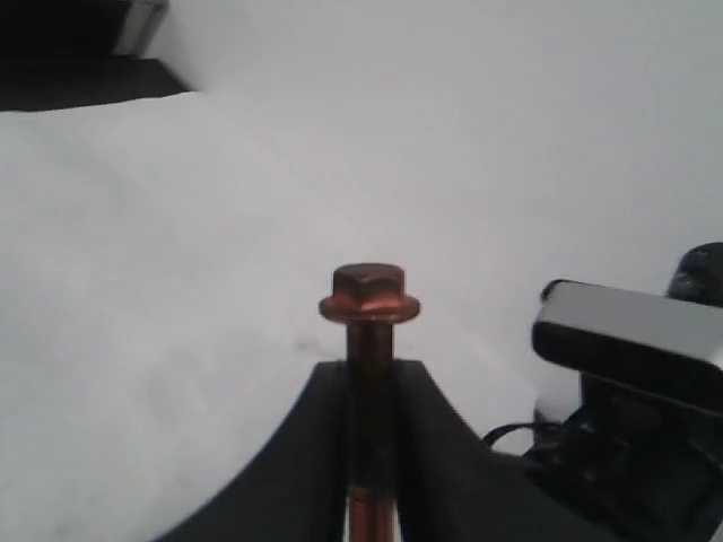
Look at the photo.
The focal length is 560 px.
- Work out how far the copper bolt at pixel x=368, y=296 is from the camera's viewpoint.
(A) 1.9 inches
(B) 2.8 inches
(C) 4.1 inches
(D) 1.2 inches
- C
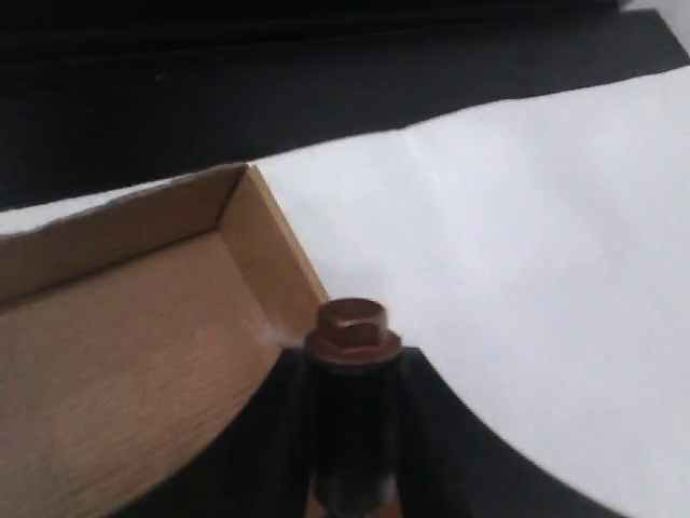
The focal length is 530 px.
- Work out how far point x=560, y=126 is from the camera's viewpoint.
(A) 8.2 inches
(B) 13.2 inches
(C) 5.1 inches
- B
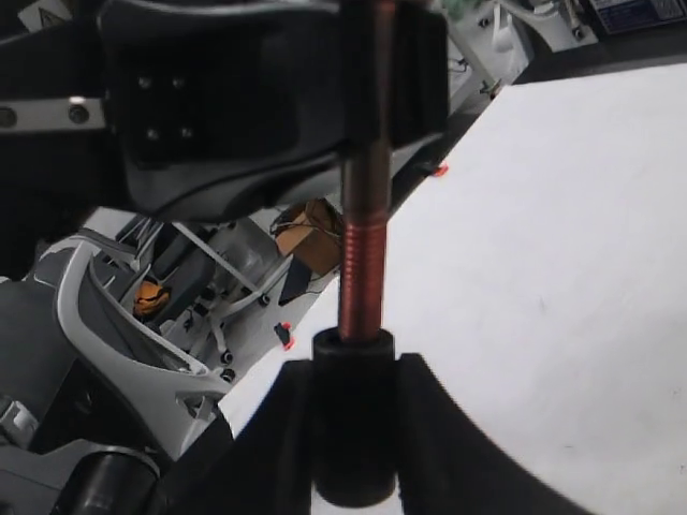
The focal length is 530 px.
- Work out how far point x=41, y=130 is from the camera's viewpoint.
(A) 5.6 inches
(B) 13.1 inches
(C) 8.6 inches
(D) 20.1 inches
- A
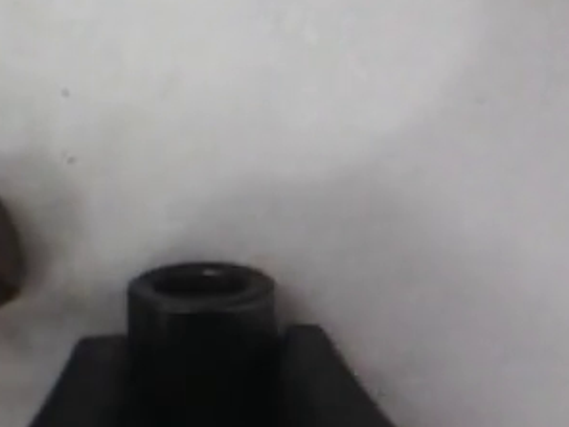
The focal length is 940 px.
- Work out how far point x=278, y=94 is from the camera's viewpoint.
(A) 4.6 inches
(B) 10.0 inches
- A
